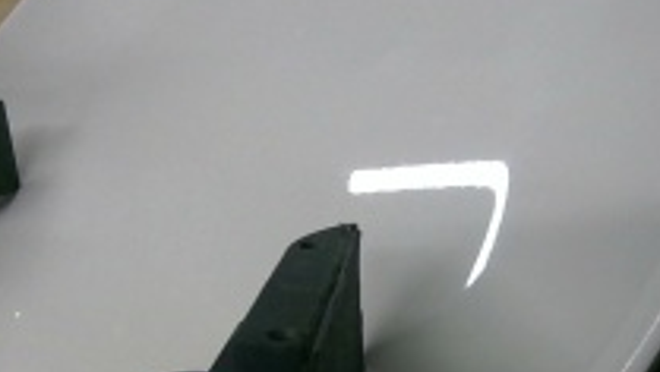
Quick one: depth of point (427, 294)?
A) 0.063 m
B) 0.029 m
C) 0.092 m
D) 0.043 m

C

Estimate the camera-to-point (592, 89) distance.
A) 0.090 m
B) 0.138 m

A

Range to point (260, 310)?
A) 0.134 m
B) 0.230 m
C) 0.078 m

C

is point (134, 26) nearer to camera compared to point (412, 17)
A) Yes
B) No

B

